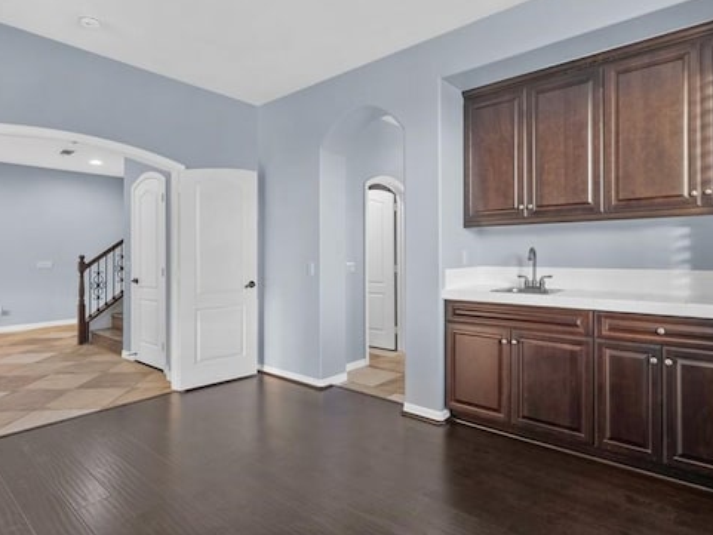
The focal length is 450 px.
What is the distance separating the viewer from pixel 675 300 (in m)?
2.70

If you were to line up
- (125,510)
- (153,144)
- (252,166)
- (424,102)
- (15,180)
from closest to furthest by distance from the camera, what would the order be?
(125,510), (424,102), (153,144), (252,166), (15,180)

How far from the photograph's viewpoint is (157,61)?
391 centimetres

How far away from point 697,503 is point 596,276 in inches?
62.0

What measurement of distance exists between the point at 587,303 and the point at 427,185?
4.67 ft

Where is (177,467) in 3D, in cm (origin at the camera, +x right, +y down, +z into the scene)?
(-112, 124, 278)

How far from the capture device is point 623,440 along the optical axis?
274cm

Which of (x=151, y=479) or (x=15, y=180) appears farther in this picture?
(x=15, y=180)

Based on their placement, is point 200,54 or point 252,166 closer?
point 200,54

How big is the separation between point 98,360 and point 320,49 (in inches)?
178

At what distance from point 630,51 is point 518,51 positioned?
0.69m

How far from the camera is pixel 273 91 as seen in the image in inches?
182

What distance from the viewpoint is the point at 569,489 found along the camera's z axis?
2.53 metres

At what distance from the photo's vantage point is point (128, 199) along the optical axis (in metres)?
5.67

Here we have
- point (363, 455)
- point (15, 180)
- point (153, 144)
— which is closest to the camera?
point (363, 455)

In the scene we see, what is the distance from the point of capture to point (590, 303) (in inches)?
112

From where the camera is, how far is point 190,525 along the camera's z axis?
2187 millimetres

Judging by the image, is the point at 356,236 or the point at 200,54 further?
the point at 356,236

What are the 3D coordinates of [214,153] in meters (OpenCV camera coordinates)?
(-1.50, -1.20, 4.67)

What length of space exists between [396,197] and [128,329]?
153 inches

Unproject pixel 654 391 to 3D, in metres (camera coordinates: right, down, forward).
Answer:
(1.71, 0.71, 2.63)

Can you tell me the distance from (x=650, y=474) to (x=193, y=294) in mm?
3853

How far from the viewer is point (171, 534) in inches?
83.3
